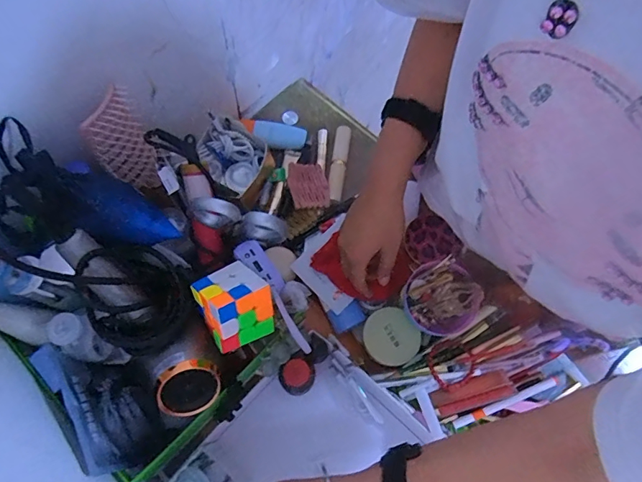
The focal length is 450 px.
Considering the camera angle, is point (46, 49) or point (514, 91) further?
point (46, 49)

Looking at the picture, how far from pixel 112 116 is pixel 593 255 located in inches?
16.75

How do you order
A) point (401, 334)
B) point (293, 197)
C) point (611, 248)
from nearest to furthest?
point (611, 248) < point (401, 334) < point (293, 197)

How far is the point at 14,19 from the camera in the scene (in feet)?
1.106

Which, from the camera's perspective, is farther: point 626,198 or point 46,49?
point 46,49

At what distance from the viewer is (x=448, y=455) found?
0.352 meters

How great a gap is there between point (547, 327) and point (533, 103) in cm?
35.4

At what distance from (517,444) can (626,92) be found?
0.246m

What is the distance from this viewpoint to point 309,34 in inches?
26.85

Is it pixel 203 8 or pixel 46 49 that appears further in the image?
pixel 203 8

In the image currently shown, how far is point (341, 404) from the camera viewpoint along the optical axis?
55.5 cm

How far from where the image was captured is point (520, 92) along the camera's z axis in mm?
256

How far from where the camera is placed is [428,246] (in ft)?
1.853

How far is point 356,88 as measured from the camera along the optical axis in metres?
0.975

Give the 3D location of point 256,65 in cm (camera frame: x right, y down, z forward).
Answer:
(-9.2, -24.9, 63.1)

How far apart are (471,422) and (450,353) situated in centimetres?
8.1

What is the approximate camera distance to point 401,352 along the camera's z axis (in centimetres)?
55.5

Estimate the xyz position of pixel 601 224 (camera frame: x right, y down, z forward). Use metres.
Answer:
(0.154, -0.009, 0.249)

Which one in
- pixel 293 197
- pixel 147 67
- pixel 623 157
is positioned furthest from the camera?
pixel 293 197

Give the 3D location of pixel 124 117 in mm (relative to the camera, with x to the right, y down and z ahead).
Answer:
(-205, -128, 459)

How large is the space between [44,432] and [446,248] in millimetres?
490

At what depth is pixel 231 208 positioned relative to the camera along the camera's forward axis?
39.0 centimetres

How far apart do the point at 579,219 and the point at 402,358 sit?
13.18 inches
